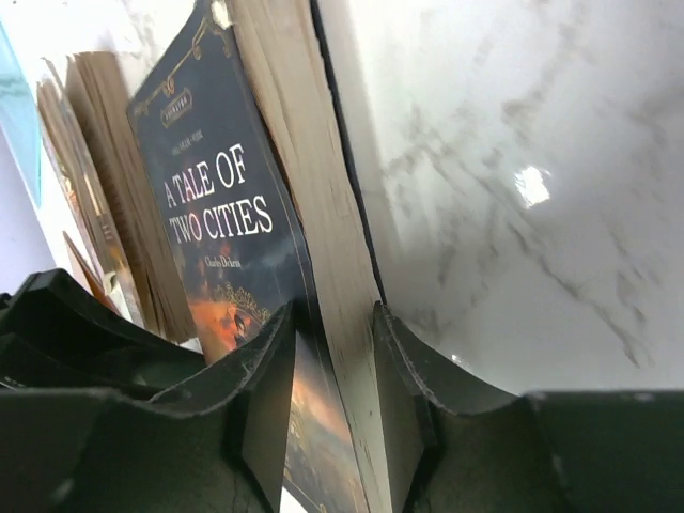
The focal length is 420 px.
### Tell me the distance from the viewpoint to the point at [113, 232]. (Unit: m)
0.272

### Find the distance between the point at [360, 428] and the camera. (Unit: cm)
15.1

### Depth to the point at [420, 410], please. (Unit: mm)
71

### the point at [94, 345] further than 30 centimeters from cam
no

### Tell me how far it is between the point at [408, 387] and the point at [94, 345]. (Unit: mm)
220

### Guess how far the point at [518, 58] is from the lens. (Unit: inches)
3.7

